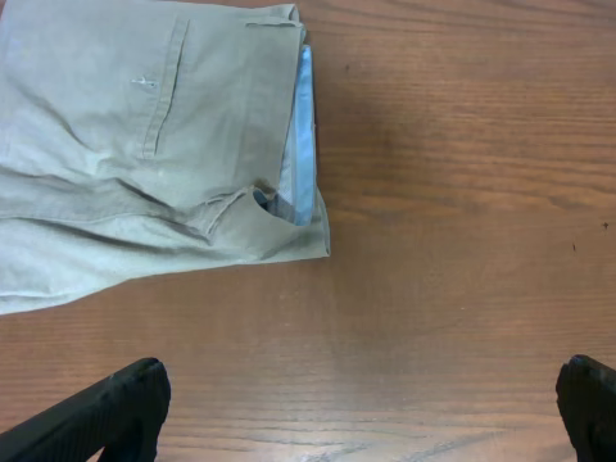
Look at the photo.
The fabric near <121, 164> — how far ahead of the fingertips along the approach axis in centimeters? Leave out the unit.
26.3
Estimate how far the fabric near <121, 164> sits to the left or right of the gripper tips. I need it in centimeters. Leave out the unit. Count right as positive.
-20.3
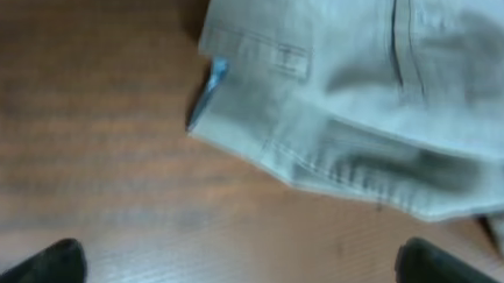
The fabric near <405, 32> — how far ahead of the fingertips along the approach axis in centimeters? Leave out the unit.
15.9
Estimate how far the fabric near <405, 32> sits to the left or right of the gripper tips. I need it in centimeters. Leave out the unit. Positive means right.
9.8
